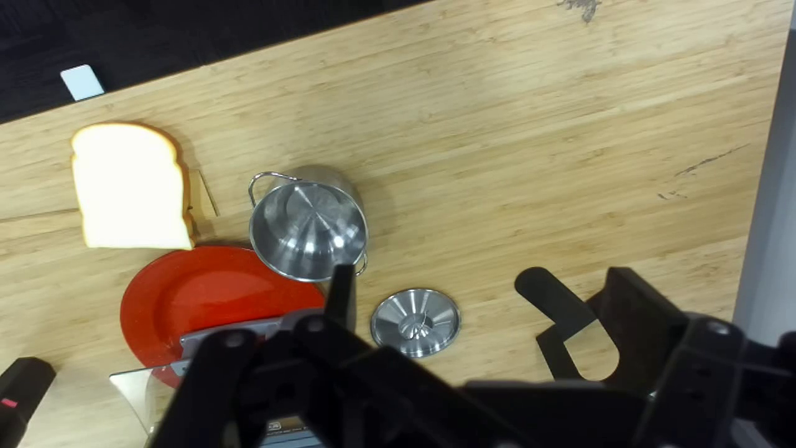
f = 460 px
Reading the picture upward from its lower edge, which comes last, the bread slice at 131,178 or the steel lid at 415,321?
the bread slice

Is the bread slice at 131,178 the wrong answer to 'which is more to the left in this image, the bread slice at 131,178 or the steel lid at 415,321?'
no

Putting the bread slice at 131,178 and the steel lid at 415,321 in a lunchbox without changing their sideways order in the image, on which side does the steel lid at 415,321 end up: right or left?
right

